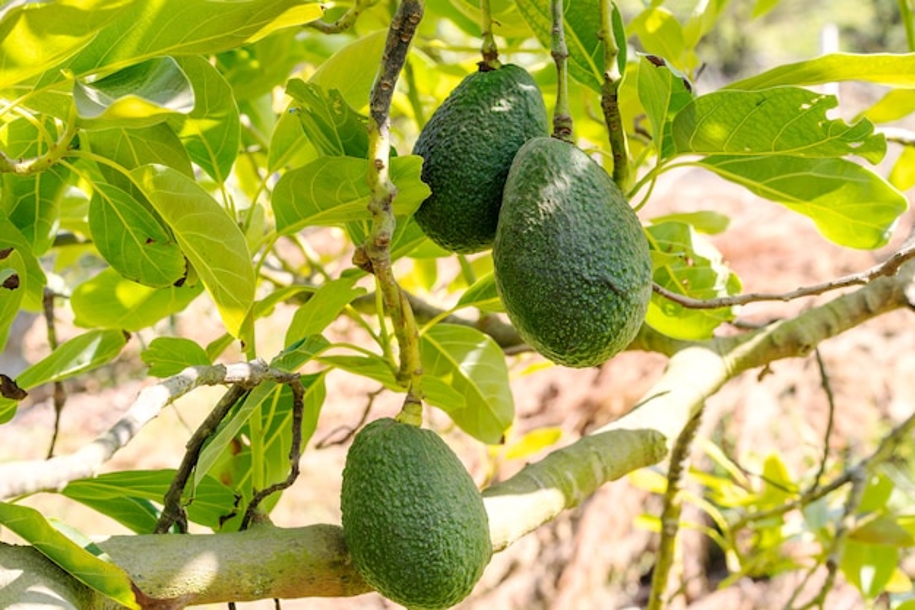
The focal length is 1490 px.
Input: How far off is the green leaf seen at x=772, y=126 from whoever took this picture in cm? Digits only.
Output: 67.1
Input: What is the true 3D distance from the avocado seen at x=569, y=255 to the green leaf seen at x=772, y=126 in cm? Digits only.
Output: 12.2
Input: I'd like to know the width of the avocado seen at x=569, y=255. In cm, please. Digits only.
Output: 6.4
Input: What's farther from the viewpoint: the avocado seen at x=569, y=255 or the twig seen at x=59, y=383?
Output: twig
